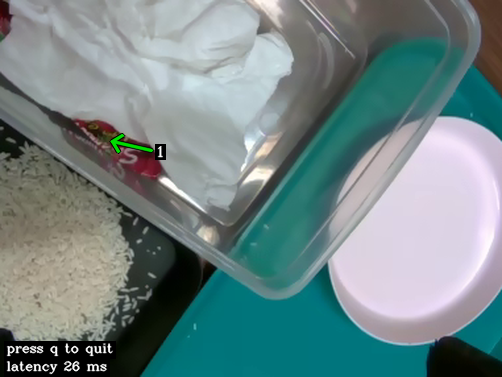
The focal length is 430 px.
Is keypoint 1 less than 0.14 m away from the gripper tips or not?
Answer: No
